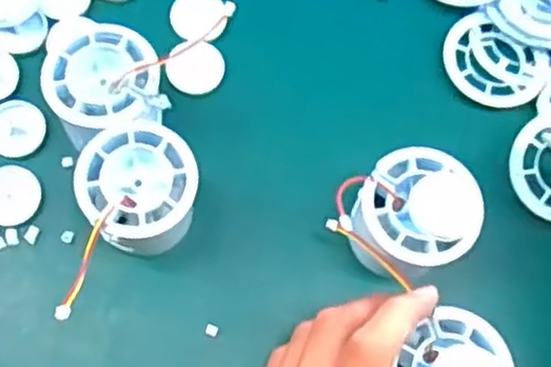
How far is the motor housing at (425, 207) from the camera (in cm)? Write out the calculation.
Edges: (375, 163), (473, 247)
Physical size ≈ 6.3 cm
Apparent size = √((473 - 375)² + (247 - 163)²) = 129 px
Focal length ≈ 750 px
Distance from the camera = focal length · physical size / apparent size = 750 · 6.3 / 129 = 36.6 cm
